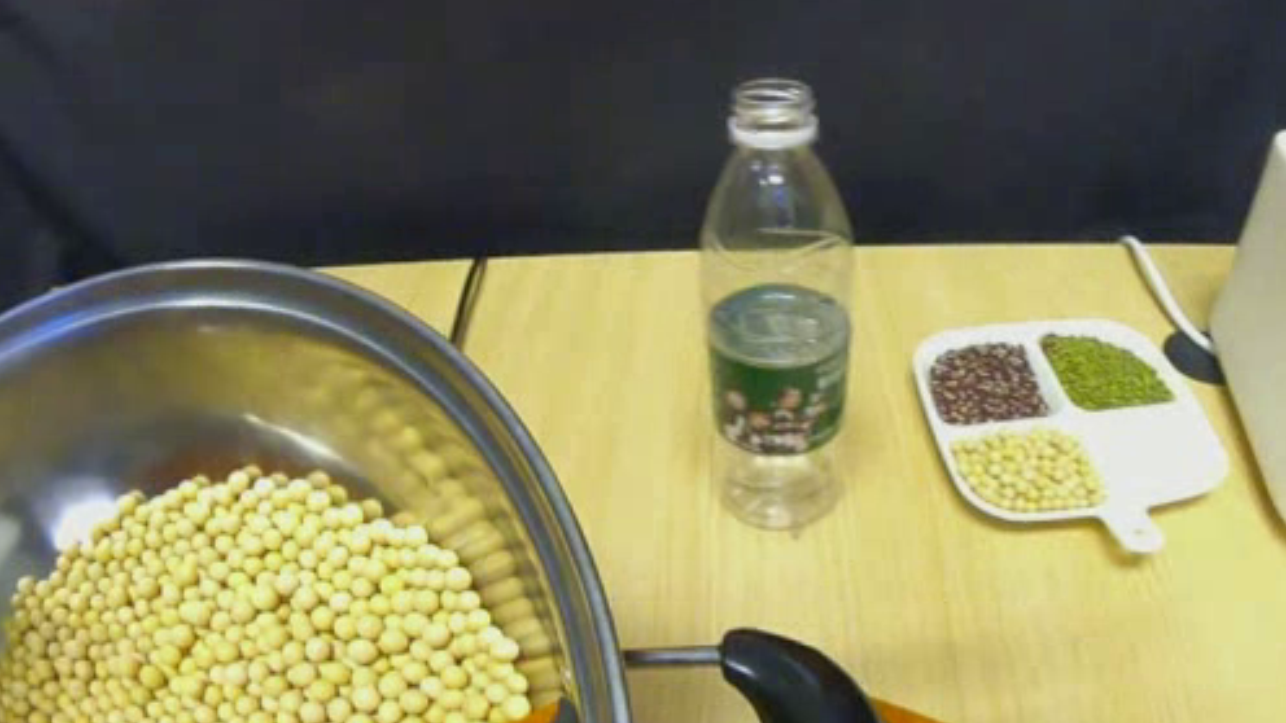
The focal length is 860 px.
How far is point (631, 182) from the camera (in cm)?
66.1
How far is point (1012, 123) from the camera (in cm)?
60.7
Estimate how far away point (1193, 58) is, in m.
0.55
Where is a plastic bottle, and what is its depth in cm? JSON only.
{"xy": [781, 237], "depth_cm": 29.3}
